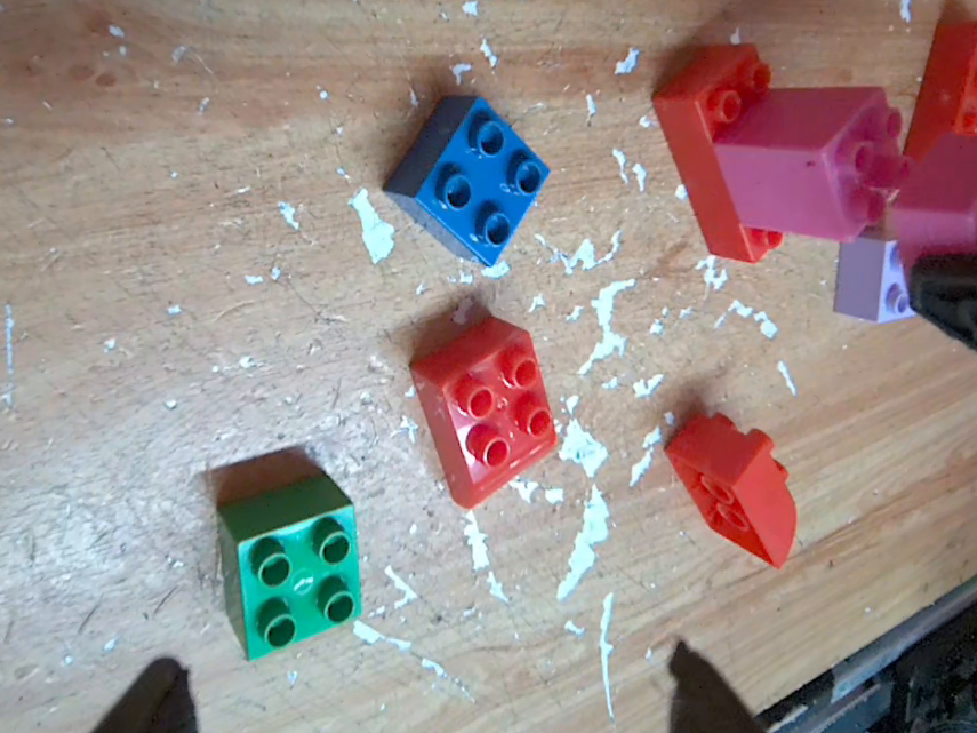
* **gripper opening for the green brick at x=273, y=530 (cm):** 3.4
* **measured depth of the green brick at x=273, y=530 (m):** 0.191
